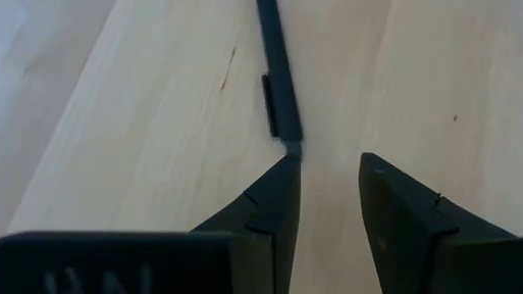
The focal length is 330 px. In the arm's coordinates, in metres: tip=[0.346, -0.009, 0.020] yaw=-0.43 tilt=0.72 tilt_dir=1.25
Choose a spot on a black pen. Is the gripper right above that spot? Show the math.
Black pen: pixel (276, 48)
Going straight down, the gripper lands at: (332, 183)
Gap right in the image ≈ -0.024 m
Gap up in the image ≈ 0.062 m
Image right, in the arm's axes = (cos(yaw), sin(yaw)) = (cos(-0.43), sin(-0.43)) = (0.909, -0.417)
Image up, in the arm's axes = (-sin(yaw), cos(yaw)) = (0.417, 0.909)
Move = gap right · image right + gap up · image up = -0.024 · (0.909, -0.417) + 0.062 · (0.417, 0.909) = (0.004, 0.066) m
Target = tip + move = (0.346, -0.009) + (0.004, 0.066) = (0.350, 0.057) m
Distance to move = √(0.004² + 0.066²) = 0.066 m
Lined up (within 0.02 m)? 0.066 ≥ 0.02, so no
